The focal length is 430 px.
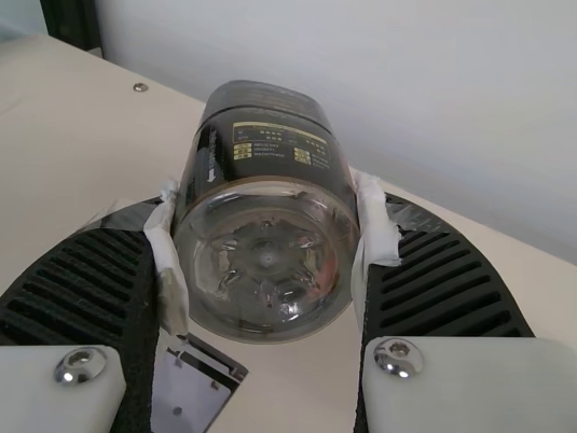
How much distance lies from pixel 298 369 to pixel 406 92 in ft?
0.79

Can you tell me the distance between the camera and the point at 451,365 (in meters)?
0.06

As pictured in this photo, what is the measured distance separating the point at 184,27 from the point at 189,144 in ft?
0.48

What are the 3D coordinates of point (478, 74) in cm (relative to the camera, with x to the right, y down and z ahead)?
(14.4, -10.8, 31.4)

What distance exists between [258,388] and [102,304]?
159 mm

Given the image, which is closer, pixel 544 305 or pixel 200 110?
pixel 544 305

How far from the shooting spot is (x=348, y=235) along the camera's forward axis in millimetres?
114

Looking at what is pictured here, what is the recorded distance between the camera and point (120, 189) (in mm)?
312

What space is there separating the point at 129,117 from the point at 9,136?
94 mm

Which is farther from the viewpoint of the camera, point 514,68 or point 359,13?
point 359,13

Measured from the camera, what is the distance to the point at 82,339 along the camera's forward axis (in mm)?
77

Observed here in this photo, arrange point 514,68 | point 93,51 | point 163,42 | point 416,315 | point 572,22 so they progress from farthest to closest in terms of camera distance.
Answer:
point 93,51, point 163,42, point 514,68, point 572,22, point 416,315

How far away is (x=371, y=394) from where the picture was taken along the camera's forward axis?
2.39 inches

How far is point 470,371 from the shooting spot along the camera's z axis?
0.06 meters

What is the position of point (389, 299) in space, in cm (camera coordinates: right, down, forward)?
(2.0, 1.6, 8.3)

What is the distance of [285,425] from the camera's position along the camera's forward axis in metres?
0.21

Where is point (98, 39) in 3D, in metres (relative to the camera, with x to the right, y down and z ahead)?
(-0.221, -0.207, 0.490)

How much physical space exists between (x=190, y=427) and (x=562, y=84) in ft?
1.05

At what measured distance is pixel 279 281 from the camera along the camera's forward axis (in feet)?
0.39

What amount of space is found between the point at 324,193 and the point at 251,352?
154 millimetres

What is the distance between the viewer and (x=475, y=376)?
0.06 meters

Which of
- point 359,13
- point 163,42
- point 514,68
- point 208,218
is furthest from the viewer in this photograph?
point 163,42

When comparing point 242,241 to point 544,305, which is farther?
point 544,305
